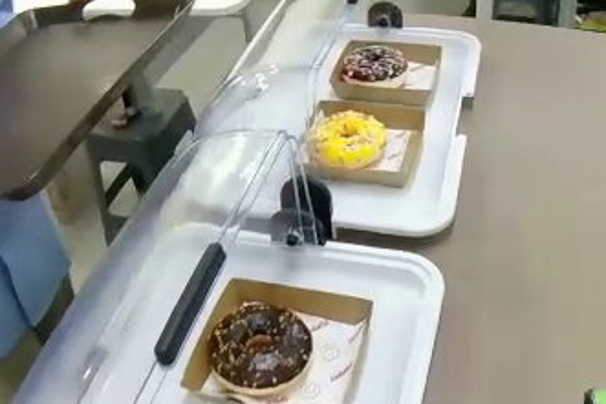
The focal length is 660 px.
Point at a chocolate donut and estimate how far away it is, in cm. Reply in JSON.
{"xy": [260, 346], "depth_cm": 57.5}
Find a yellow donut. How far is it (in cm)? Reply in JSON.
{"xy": [350, 136], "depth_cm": 79.5}
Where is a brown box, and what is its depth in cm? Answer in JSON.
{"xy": [423, 53], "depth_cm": 95.7}
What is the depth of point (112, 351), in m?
0.38
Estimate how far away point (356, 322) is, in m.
0.61
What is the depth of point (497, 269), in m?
0.67
